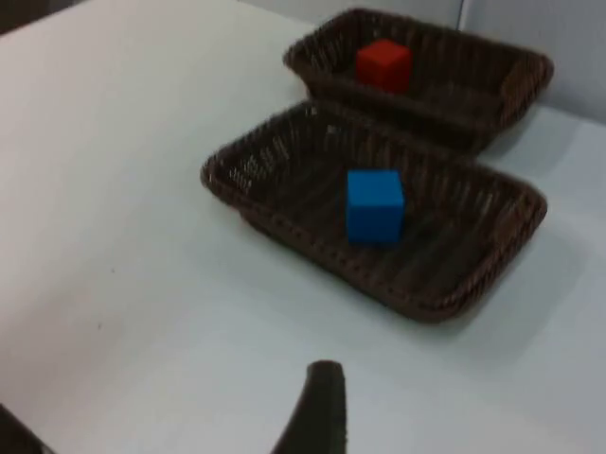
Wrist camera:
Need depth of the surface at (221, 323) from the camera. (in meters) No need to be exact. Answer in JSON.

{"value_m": 0.50}

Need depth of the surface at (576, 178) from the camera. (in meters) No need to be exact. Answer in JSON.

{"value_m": 0.64}

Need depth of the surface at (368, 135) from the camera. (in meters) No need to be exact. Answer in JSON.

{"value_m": 0.61}

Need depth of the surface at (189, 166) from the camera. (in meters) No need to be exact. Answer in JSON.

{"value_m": 0.67}

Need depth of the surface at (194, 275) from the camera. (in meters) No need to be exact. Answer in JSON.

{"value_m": 0.54}

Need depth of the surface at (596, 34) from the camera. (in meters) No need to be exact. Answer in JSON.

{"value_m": 0.68}

